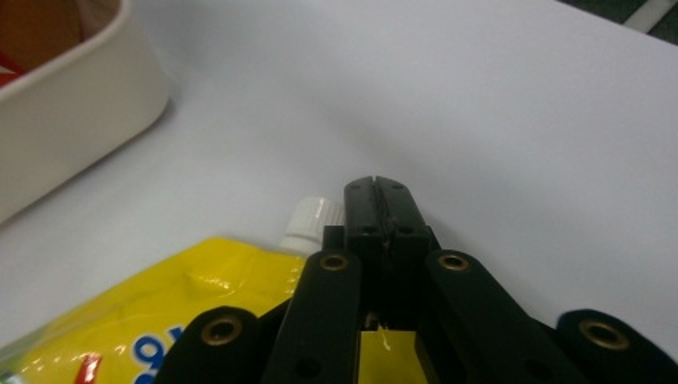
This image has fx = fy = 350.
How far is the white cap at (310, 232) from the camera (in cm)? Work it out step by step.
Physical size ≈ 1.6 cm
Edges: (302, 252), (326, 199)
Apparent size = √((326 − 302)² + (252 − 199)²) = 58 px
Distance from the camera = focal length × physical size / apparent size = 350 × 1.6 / 58 = 9.7 cm
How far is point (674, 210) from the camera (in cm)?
12.7
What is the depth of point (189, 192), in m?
0.144
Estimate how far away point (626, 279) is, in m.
0.116
